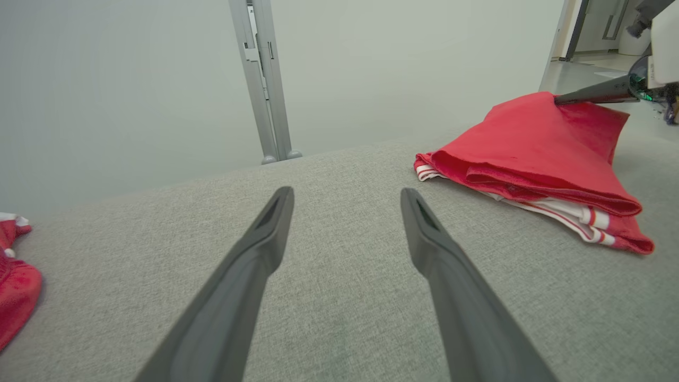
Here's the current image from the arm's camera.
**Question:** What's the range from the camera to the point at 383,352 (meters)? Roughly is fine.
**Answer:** 0.14 m

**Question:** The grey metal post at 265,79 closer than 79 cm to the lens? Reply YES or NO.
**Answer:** YES

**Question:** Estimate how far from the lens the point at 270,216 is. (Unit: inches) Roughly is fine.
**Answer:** 4 in

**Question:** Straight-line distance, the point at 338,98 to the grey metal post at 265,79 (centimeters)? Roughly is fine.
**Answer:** 19 cm

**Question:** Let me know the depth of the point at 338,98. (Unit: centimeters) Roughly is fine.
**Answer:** 67 cm

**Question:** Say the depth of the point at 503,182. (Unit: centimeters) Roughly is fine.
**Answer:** 24 cm

